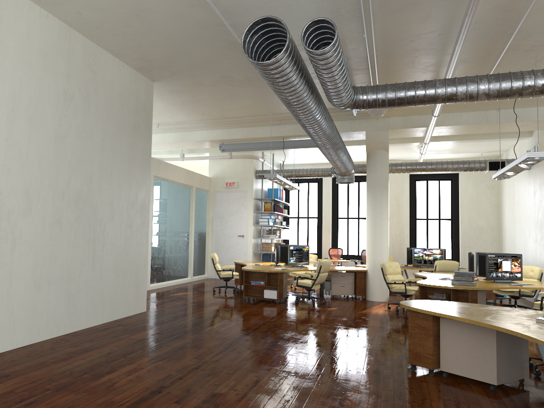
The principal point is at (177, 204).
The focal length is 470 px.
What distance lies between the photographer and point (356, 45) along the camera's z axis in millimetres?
7223

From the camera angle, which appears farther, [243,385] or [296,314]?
[296,314]

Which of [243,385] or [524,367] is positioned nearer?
[243,385]

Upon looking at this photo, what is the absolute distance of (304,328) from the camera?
771cm

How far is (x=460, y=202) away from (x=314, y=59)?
47.1 feet

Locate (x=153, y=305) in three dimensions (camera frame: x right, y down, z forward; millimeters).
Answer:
(-506, 2090, 9678)

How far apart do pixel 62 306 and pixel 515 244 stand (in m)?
13.7

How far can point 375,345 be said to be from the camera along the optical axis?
661 cm

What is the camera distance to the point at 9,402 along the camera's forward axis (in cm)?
401

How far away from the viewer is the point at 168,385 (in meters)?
4.60

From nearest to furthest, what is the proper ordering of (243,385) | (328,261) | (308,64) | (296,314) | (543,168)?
1. (243,385)
2. (308,64)
3. (296,314)
4. (328,261)
5. (543,168)

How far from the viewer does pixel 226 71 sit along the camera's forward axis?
28.0 ft

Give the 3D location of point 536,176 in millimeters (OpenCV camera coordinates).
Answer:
(9096, -708, 11956)

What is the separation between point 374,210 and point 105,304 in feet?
24.0

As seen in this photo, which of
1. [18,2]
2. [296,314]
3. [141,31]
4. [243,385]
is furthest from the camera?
[296,314]

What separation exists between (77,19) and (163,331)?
471cm

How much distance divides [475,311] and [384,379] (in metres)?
1.25

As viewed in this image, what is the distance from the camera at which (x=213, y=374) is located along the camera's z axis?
16.4 feet

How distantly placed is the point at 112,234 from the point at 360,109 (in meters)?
4.34

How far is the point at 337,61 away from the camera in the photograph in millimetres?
5220

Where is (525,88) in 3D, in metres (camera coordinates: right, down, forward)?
(4.42, -1.47, 5.99)

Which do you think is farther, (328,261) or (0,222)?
(328,261)

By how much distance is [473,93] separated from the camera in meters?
6.23
